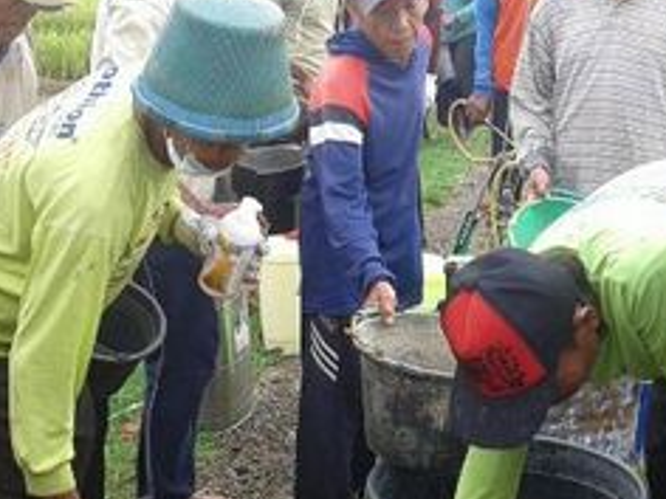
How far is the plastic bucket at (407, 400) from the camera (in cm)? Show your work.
Edges: (399, 314), (418, 469)
Physical size ≈ 33.3 cm
Size in pixels = √((418 - 399)² + (469 - 314)²) = 156 px
Focal length ≈ 1230 px
Depth = focal length × physical size / size in pixels = 1230 × 33.3 / 156 = 262.6 cm
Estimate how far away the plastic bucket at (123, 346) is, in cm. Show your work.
Edges: (158, 299), (90, 383)
Physical size ≈ 23.2 cm
Size in pixels = √((158 - 90)² + (383 - 299)²) = 108 px
Depth = focal length × physical size / size in pixels = 1230 × 23.2 / 108 = 264.2 cm
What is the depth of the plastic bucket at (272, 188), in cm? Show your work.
Edges: (273, 143), (272, 234)
Physical size ≈ 33.9 cm
Size in pixels = √((273 - 272)² + (234 - 143)²) = 91 px
Depth = focal length × physical size / size in pixels = 1230 × 33.9 / 91 = 458.2 cm
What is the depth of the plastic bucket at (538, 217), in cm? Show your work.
Edges: (508, 244), (566, 192)
Physical size ≈ 19.7 cm
Size in pixels = √((566 - 508)² + (244 - 192)²) = 78 px
Depth = focal length × physical size / size in pixels = 1230 × 19.7 / 78 = 310.7 cm
